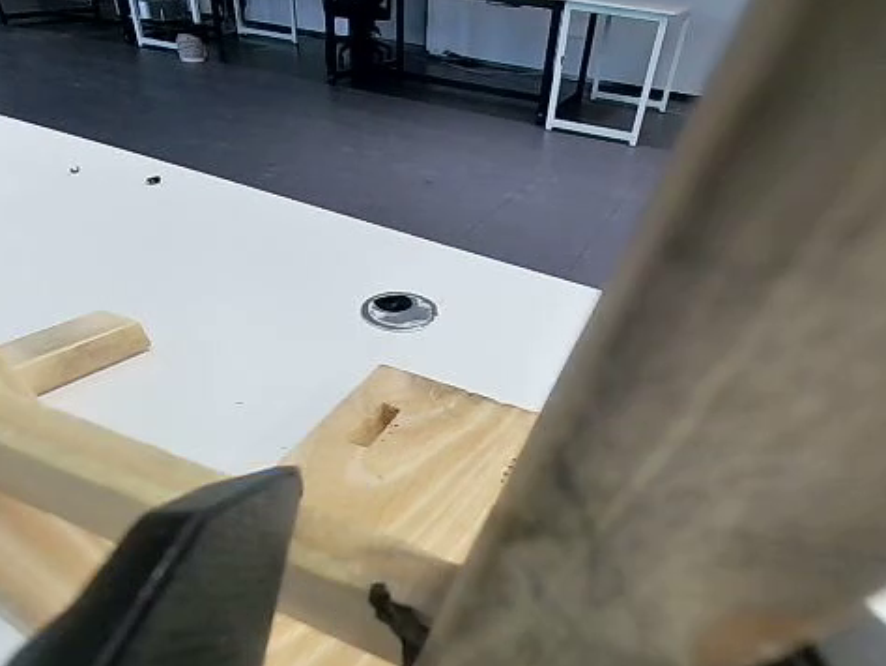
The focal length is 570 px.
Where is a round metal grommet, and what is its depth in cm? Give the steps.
Pixel: (397, 313)
Edge pixels: (361, 311), (436, 311)
Span in pixels = 436 - 361 = 75 px
True span: about 5.0 cm
Distance = focal length * true span / span in pixels = 570 * 5.0 / 75 = 38.0 cm
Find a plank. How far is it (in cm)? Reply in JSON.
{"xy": [819, 380], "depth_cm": 4.5}
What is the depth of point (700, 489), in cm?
5.5
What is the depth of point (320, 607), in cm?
9.5
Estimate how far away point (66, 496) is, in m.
0.121
